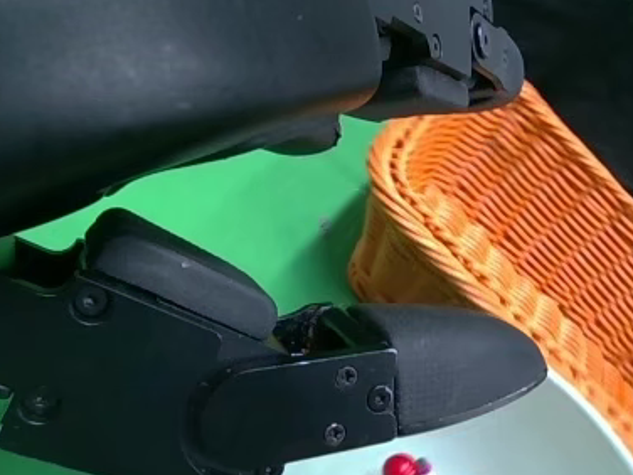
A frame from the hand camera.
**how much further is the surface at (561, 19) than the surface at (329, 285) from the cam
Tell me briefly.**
Estimated 468 mm.

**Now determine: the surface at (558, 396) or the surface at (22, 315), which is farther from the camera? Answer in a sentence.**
The surface at (558, 396) is farther.

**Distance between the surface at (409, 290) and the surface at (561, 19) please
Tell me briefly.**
Roughly 638 mm in a straight line.

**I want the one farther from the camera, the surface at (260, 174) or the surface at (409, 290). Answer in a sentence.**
The surface at (260, 174) is farther.

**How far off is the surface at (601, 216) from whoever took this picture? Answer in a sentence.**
I'd estimate 409 mm.

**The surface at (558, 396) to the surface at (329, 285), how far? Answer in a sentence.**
I get 134 mm.

